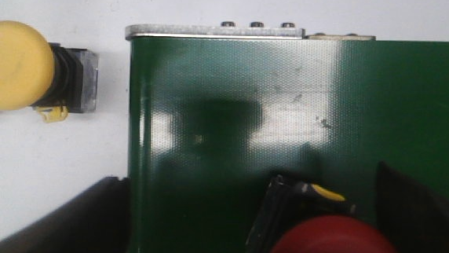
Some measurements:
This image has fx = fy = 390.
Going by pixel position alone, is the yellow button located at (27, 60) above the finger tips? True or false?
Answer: True.
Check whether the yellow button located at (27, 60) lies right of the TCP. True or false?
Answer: false
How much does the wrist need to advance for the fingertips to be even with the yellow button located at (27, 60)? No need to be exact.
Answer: The approach-axis offset between the TCP and the yellow button located at (27, 60) is 0.07 m.
